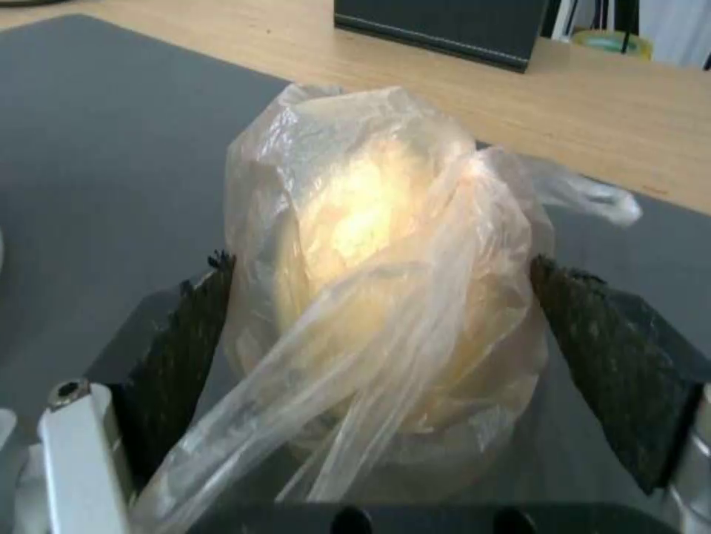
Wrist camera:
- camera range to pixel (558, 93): 0.288m
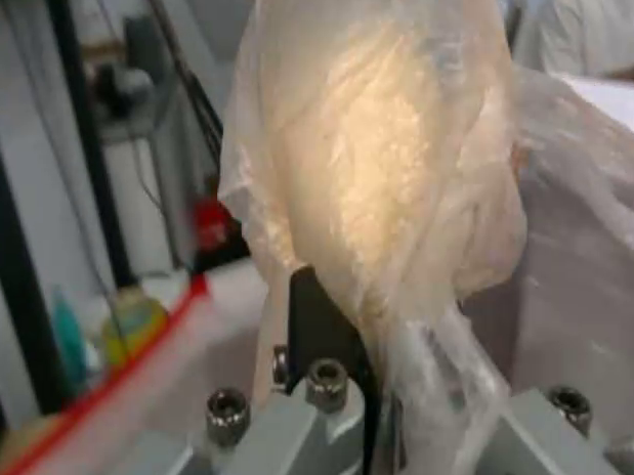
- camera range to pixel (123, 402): 0.207m
